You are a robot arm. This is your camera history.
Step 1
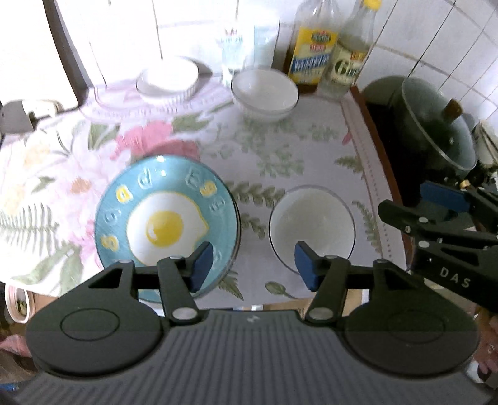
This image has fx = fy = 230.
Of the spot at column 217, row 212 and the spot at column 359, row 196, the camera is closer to the spot at column 217, row 212.
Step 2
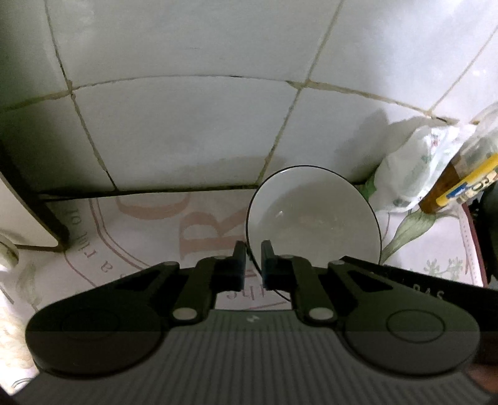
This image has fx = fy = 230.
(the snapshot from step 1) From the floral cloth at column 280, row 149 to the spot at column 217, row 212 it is 17 centimeters.
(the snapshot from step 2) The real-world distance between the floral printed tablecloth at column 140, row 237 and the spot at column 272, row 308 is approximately 14 centimeters.
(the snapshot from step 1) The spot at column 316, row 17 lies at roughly 30 centimeters from the camera.
